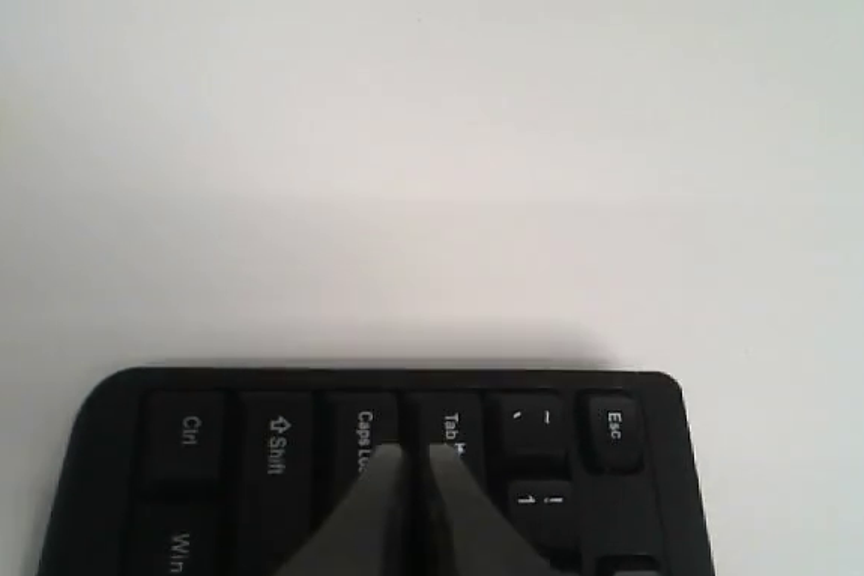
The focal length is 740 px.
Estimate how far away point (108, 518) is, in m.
0.155
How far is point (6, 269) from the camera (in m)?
0.188
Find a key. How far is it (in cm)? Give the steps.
Location: (184, 421)
Opposite edges: (183, 393), (183, 491)
Apparent span = 491 - 393 = 98 px
Physical span: about 2.1 cm
Depth = focal length * physical span / apparent span = 740 * 2.1 / 98 = 15.9 cm
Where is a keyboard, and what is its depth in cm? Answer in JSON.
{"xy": [203, 474], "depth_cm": 15.6}
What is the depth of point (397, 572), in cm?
8.3
